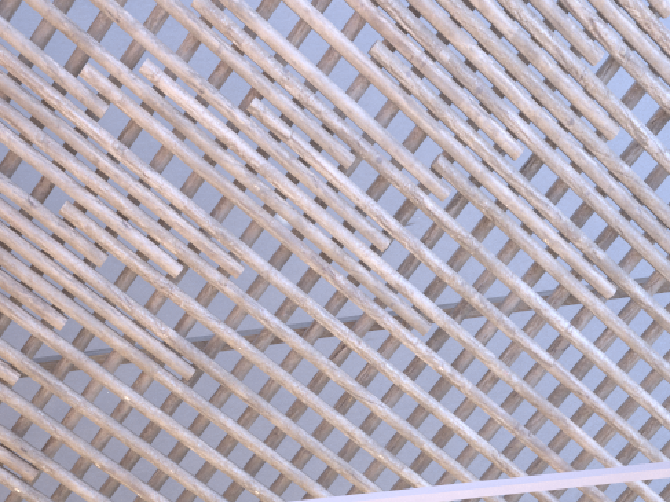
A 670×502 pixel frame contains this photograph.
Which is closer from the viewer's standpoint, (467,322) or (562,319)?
(562,319)

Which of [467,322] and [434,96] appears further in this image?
[467,322]

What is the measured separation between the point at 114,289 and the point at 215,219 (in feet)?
0.84

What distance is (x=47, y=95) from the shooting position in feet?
7.90

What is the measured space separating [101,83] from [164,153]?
18cm

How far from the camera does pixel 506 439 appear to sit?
3868mm

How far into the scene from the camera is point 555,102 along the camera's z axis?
254 cm

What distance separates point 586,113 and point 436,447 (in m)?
0.76

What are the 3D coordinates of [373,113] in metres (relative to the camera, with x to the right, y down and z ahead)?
(0.12, -0.39, 3.74)

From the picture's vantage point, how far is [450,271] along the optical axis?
2.55 metres

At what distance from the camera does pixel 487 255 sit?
256 cm

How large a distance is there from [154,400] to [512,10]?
1874 millimetres

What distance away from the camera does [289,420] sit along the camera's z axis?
2.54m

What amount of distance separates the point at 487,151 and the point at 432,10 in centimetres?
29

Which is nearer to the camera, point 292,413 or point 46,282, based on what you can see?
point 46,282

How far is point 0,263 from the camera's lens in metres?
2.43

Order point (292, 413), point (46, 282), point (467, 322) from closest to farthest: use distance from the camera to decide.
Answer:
point (46, 282)
point (292, 413)
point (467, 322)

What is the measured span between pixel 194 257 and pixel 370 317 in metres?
0.40

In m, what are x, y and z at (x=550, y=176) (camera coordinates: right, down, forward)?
(0.67, -0.21, 3.77)

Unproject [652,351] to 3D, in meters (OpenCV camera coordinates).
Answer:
(0.72, 0.23, 2.64)

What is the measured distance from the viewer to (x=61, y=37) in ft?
12.1

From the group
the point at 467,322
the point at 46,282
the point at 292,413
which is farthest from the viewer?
the point at 467,322

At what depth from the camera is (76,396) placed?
8.11 feet
